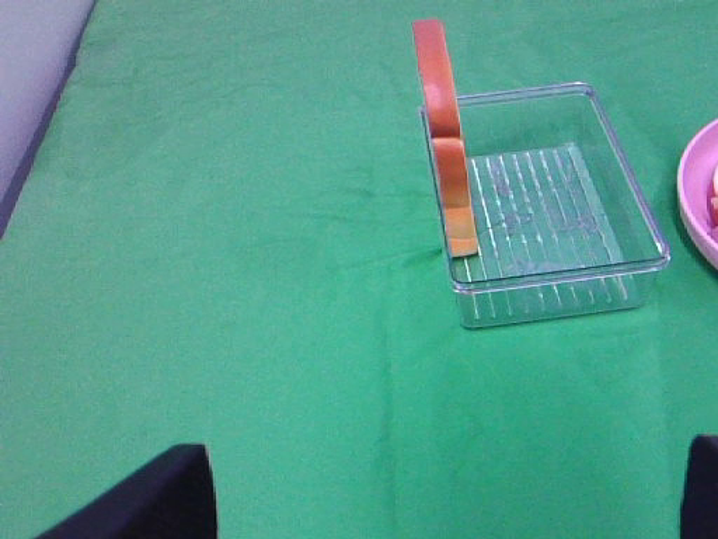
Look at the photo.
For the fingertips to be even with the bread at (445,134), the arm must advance 32 cm.
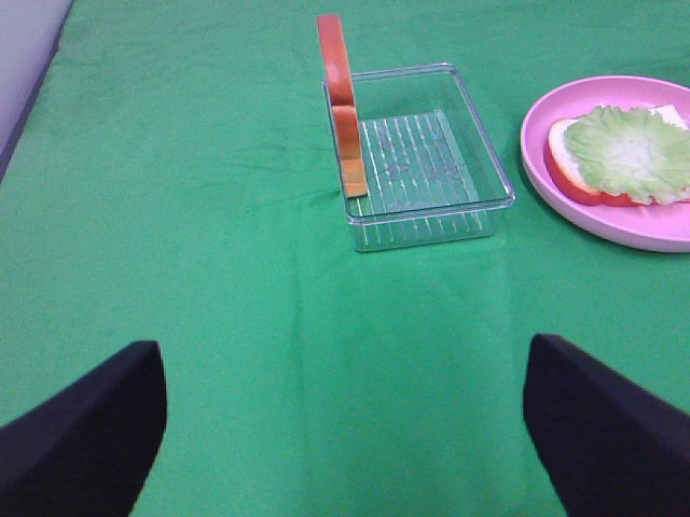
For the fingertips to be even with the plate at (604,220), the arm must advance 29 cm.
